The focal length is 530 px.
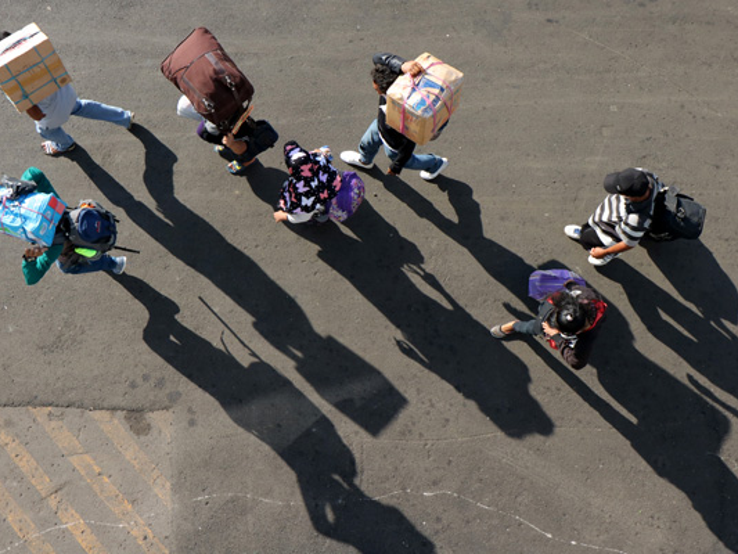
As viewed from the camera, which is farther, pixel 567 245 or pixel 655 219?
pixel 567 245

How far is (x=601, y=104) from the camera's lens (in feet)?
20.7

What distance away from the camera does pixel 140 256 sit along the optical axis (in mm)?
5870

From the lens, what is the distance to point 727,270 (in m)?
5.73

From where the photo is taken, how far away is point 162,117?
6320mm

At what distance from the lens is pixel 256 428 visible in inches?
214

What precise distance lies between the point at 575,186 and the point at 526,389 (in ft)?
7.83

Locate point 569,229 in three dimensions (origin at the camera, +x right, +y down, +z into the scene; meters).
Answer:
(2.20, -0.52, 5.81)

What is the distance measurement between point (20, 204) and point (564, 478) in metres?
5.55

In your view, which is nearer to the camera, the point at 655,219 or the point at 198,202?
the point at 655,219

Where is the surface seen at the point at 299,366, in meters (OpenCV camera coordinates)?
(-0.73, 0.94, 5.57)

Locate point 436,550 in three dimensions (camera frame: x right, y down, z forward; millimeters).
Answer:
(659, 2657, 5152)

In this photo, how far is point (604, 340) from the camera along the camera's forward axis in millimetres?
5579

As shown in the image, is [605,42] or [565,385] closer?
[565,385]

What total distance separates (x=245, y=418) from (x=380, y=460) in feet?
4.70

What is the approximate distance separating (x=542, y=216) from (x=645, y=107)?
6.25 feet

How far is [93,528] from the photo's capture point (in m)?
5.19

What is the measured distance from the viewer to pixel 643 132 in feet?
20.3

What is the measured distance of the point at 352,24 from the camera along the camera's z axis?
21.8 ft

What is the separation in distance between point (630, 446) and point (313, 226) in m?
4.02

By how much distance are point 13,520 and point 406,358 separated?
419 cm
